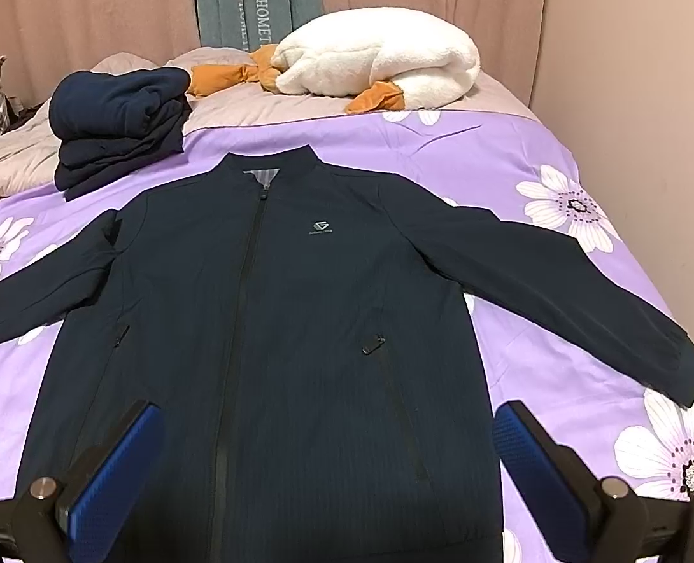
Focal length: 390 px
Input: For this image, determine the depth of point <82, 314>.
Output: Around 0.436m.
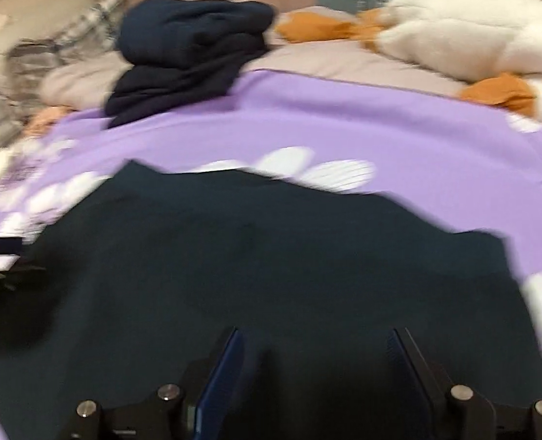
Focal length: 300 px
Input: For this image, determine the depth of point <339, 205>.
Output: Around 0.245m.
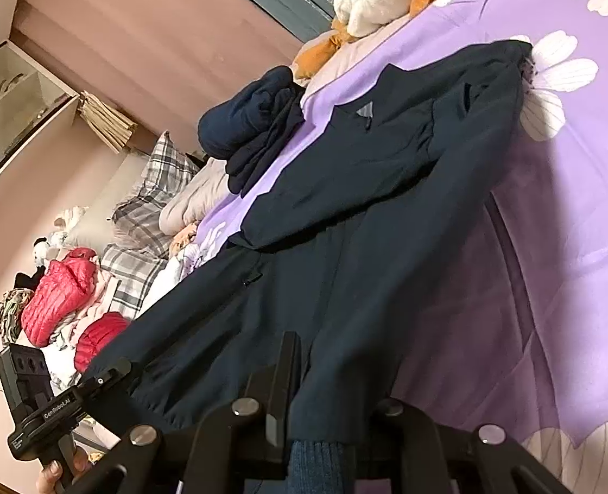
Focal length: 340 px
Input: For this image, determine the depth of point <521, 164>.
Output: Around 0.240m.
